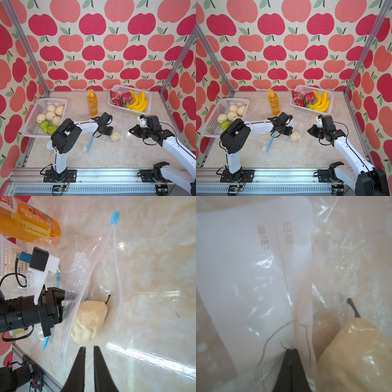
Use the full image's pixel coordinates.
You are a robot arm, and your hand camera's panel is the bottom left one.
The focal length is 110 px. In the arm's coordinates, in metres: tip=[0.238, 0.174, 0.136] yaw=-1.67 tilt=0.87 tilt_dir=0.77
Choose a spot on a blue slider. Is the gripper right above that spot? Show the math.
Blue slider: pixel (114, 217)
Going straight down, the gripper lands at: (138, 325)
Offset right in the image ≈ -0.037 m
Offset up in the image ≈ 0.192 m
Image right, in the arm's axes = (cos(yaw), sin(yaw)) = (cos(-1.67), sin(-1.67)) = (-0.099, -0.995)
Image up, in the arm's axes = (-sin(yaw), cos(yaw)) = (0.995, -0.099)
Move = offset right × image right + offset up × image up = -0.037 × (-0.099, -0.995) + 0.192 × (0.995, -0.099) = (0.195, 0.018) m
New position = tip + move = (0.238, 0.174) + (0.195, 0.018) = (0.433, 0.192) m
Length of the move = √(0.195² + 0.018²) = 0.196 m
Lined up (within 0.02 m)? 0.196 ≥ 0.02, so no
